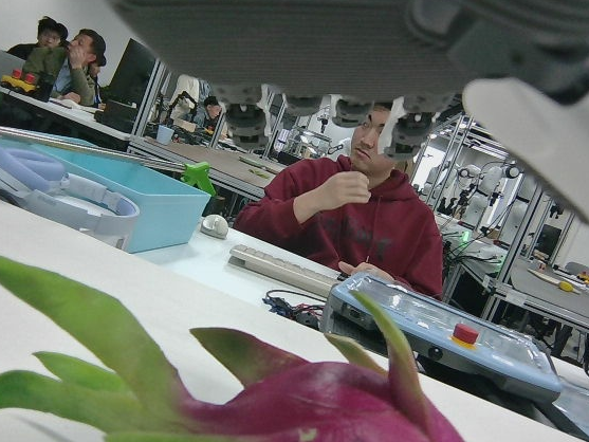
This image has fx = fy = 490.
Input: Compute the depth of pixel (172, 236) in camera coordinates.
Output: Roughly 34.6 inches from the viewpoint.
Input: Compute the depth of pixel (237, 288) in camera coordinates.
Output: Roughly 31.9 inches from the viewpoint.
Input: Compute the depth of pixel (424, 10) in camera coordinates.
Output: Roughly 2.9 inches from the viewpoint.
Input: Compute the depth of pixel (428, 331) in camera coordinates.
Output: Roughly 23.4 inches from the viewpoint.
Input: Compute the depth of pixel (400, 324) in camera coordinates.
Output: Roughly 23.3 inches from the viewpoint.
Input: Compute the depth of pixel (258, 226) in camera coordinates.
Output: Roughly 50.9 inches from the viewpoint.
